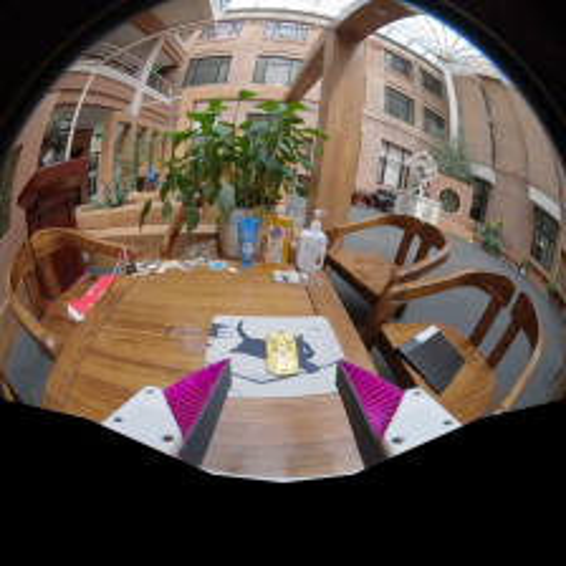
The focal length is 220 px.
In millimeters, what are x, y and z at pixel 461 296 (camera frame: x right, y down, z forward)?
(2173, 178, 2034)

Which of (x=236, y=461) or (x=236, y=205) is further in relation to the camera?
(x=236, y=205)

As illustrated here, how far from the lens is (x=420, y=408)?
0.252ft

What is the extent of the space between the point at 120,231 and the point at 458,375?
250.4cm

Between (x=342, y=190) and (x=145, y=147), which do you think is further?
(x=145, y=147)

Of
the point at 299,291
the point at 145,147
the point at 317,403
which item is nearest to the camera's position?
the point at 317,403

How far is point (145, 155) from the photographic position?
4.469 m

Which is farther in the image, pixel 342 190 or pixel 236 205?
pixel 342 190

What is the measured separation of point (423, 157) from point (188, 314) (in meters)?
6.714

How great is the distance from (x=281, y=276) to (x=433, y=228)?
43.33 inches

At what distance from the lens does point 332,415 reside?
0.294m

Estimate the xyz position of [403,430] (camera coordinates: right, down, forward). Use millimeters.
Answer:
(49, 61, 65)

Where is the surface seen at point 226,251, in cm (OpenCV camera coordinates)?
(-30.9, -16.7, 116.0)

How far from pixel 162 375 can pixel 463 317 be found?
96.23 inches

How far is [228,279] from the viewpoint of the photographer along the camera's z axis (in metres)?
0.629

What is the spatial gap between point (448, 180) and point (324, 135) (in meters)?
7.536

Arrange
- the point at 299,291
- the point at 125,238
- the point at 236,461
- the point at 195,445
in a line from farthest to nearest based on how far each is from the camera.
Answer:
the point at 125,238, the point at 299,291, the point at 236,461, the point at 195,445

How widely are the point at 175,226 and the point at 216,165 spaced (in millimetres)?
375

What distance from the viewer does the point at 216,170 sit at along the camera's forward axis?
0.933m

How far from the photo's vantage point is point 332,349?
16.58 inches

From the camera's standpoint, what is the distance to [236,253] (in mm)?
1142

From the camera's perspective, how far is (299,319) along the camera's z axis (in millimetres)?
501

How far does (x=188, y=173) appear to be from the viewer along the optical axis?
3.648 ft
